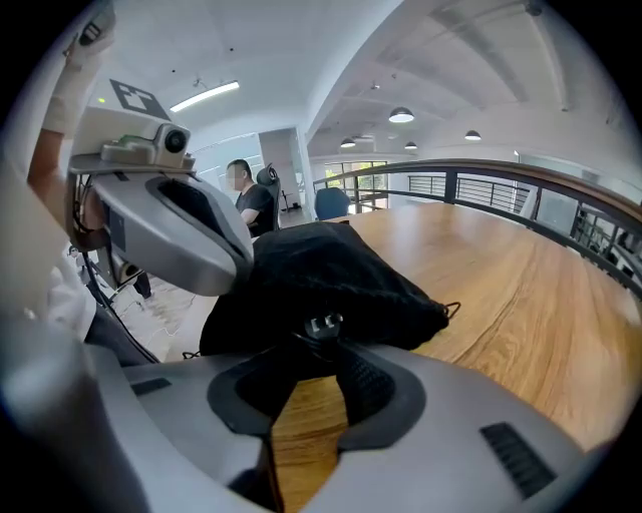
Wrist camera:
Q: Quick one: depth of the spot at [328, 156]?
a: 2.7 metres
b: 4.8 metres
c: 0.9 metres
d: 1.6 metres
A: b: 4.8 metres
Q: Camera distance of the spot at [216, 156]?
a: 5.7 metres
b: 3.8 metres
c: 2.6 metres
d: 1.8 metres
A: c: 2.6 metres
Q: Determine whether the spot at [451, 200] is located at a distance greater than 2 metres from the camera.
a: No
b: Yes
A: a: No
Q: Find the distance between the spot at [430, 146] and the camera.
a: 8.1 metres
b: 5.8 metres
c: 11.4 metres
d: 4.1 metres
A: d: 4.1 metres
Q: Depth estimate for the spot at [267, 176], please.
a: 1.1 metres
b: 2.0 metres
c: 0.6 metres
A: a: 1.1 metres
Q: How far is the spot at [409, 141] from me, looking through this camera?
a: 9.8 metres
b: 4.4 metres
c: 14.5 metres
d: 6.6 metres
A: b: 4.4 metres
